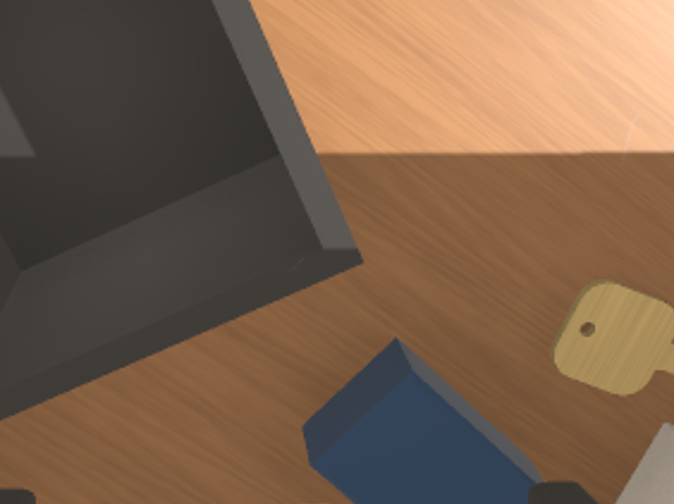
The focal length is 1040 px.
### Report the depth value at the block at (x=421, y=464).
10.2 inches

### Camera distance of the key at (x=634, y=345)?
11.0 inches

### Give the depth of pixel (x=125, y=249) relative to the camera.
9.0 inches

### How far does the bin at (x=17, y=89) lie from the point of view of this shot?
9.4 inches

### Would you say pixel (x=570, y=416) lies more than 6.7 inches from where the camera is? (yes/no)
yes

### How far from the camera would you say pixel (x=340, y=421) is?
10.3 inches

### How far away does pixel (x=228, y=230) sit from the point where this was shot?
8.3 inches

### How far away does pixel (x=646, y=32) sit from the point where this was shot?
10.1 inches

